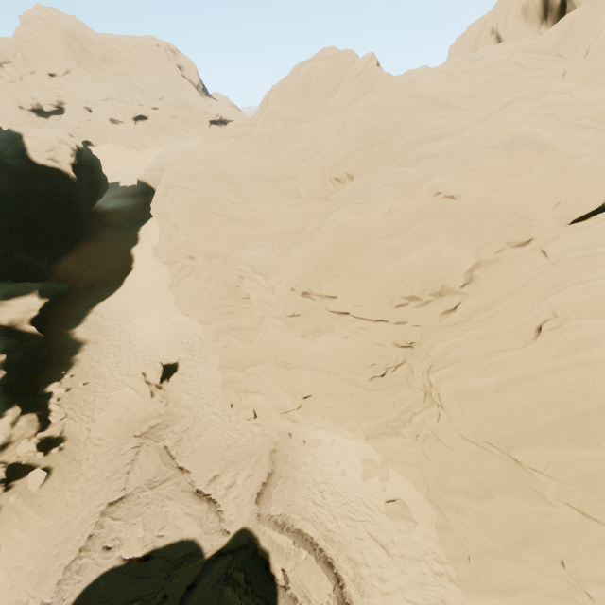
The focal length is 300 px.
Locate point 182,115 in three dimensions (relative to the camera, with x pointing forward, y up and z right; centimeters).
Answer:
(6344, 3915, -2508)

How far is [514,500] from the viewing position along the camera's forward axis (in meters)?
8.35

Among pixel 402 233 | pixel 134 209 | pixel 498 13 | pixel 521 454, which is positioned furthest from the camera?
pixel 134 209

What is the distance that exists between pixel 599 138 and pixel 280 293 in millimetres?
13596

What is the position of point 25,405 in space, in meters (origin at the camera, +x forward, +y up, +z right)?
(17.25, -5.85, -15.77)

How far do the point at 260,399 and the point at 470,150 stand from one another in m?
14.4

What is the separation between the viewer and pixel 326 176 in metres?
17.6

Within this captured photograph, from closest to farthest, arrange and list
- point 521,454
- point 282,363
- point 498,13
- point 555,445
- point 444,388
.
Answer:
point 555,445, point 521,454, point 444,388, point 282,363, point 498,13

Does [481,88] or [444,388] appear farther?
[481,88]

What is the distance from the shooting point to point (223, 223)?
20.2 m

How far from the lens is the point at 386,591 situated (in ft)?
34.3

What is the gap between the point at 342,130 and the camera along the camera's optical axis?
55.2ft

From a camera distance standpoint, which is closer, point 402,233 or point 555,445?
point 555,445

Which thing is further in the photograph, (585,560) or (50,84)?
(50,84)

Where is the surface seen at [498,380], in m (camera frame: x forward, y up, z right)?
(8.29, -2.14, 5.37)

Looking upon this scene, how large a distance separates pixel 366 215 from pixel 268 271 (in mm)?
7010

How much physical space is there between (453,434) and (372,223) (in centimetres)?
827

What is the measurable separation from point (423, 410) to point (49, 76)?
295 ft

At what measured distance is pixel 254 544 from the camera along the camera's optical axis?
11836mm

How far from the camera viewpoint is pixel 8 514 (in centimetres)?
1288

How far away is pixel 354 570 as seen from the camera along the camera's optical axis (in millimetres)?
10992

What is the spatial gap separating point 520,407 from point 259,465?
11.3 meters

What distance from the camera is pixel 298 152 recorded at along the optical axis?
63.7ft
